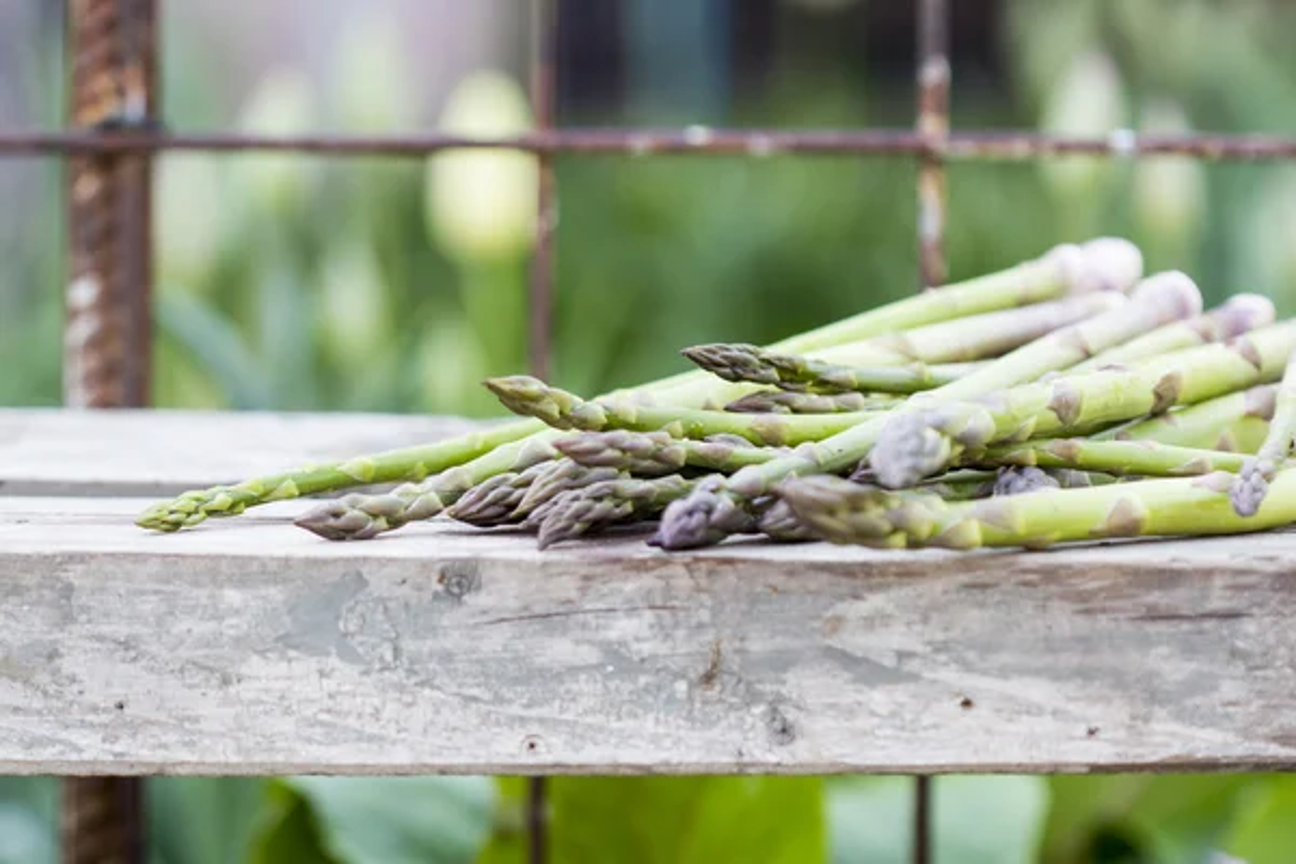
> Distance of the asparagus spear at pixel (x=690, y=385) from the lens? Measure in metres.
Approximately 0.516 m.
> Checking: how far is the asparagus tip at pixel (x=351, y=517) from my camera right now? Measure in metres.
Approximately 0.479 m.
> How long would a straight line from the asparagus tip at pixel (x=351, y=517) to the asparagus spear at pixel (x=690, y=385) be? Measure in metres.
Approximately 0.081 m.
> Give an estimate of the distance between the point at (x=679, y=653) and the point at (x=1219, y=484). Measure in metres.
Approximately 0.110 m.
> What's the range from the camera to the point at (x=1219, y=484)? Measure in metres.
Approximately 0.477 m.
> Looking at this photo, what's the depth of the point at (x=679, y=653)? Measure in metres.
Approximately 0.463 m.
